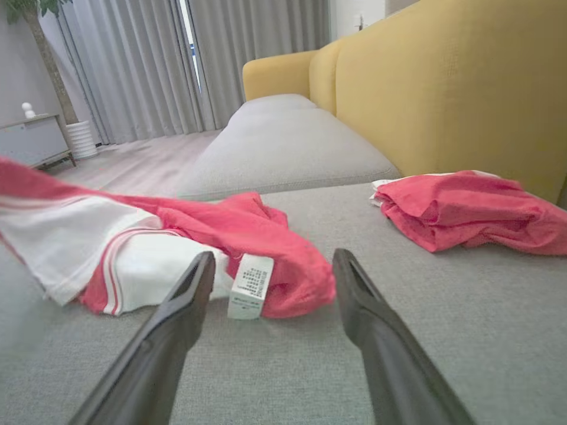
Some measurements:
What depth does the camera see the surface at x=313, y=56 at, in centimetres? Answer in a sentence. The camera sees the surface at x=313, y=56 at a depth of 253 centimetres.
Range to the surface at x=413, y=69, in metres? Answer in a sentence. From where the picture was taken, the surface at x=413, y=69 is about 0.64 metres away.
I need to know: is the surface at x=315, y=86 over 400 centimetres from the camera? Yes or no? no
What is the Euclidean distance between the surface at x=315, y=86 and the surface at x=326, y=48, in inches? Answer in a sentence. The straight-line distance between the surface at x=315, y=86 and the surface at x=326, y=48 is 13 inches.
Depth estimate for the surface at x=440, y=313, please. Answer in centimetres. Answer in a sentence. Seen from the camera, the surface at x=440, y=313 lies at a depth of 22 centimetres.
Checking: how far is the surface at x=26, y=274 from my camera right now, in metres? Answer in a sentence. The z-distance from the camera to the surface at x=26, y=274 is 0.31 metres.
